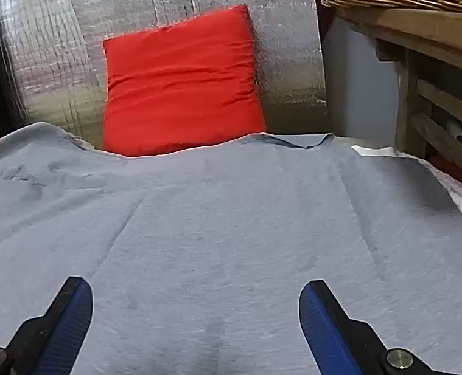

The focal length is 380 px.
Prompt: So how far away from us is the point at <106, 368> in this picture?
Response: Approx. 11.9 inches.

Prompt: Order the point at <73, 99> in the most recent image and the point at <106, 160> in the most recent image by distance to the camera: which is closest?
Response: The point at <106, 160> in the most recent image.

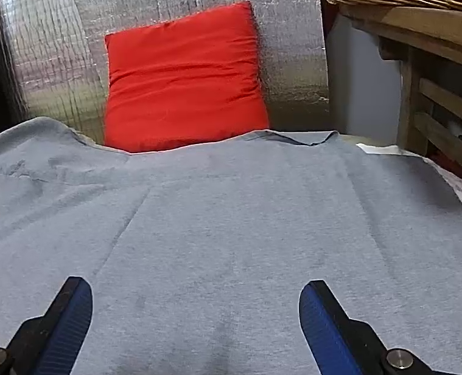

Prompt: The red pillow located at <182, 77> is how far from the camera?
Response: Approx. 34.5 inches.

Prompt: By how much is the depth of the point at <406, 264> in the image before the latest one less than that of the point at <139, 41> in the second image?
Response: 21.7 inches.

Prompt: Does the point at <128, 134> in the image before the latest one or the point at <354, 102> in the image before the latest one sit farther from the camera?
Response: The point at <354, 102> in the image before the latest one.

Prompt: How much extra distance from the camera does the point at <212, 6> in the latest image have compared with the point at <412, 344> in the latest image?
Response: Approx. 25.4 inches.

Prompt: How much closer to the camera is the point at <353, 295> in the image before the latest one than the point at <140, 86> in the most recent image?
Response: 21.5 inches.

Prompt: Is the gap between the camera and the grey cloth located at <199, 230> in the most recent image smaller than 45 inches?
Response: Yes.

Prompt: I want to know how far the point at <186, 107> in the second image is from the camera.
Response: Approx. 33.5 inches.

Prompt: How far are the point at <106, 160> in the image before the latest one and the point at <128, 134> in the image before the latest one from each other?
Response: Approx. 4.4 inches.

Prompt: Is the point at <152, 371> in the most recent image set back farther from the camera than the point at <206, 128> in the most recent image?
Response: No.

